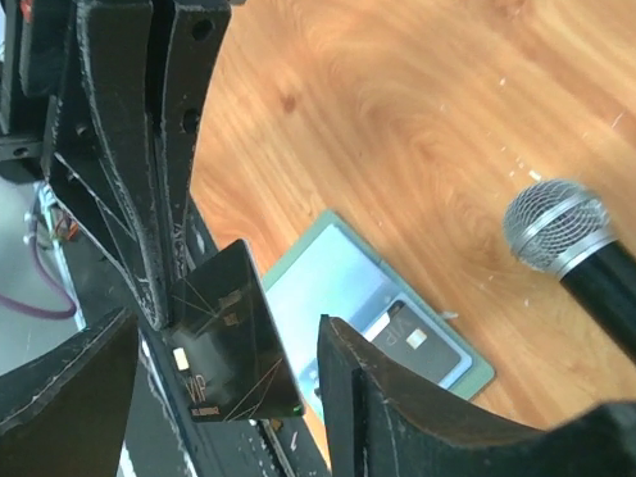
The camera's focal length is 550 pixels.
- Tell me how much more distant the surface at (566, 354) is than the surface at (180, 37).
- Close to 14.9 centimeters.
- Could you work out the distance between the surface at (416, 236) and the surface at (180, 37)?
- It comes to 24.0 centimeters.
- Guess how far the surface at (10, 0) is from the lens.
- It's 16.3 centimeters away.
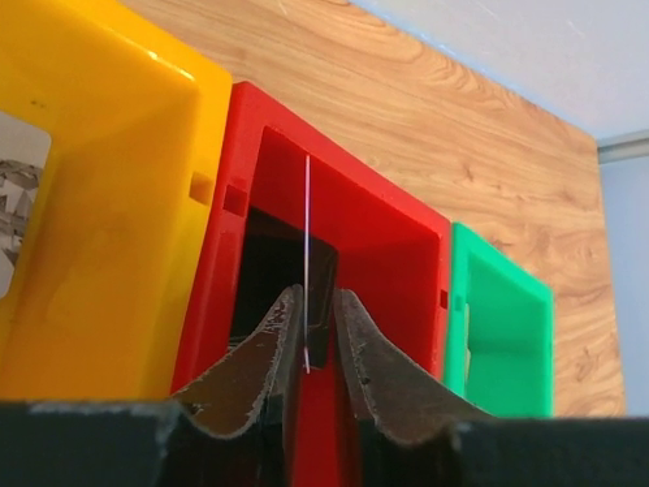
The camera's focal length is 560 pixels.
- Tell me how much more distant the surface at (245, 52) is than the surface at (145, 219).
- Close to 12.4 centimeters.
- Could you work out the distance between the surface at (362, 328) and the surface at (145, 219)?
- It comes to 6.3 centimeters.
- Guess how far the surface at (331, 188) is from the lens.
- It's 19.3 centimeters away.
